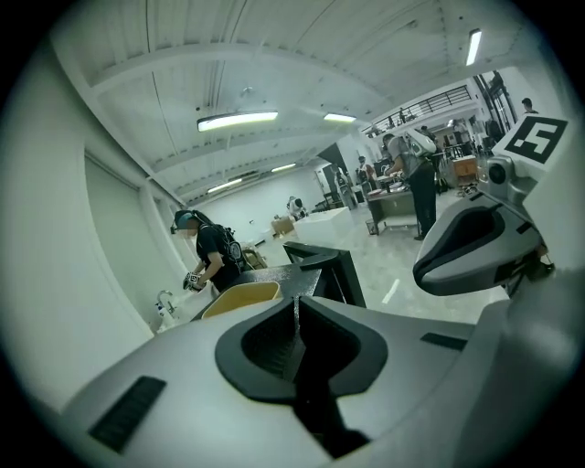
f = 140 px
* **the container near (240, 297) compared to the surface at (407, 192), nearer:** the container near (240, 297)
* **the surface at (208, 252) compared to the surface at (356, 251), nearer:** the surface at (208, 252)
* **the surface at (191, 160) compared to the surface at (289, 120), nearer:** the surface at (191, 160)
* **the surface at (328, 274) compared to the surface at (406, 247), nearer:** the surface at (328, 274)
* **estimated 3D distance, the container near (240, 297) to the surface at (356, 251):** 223 cm
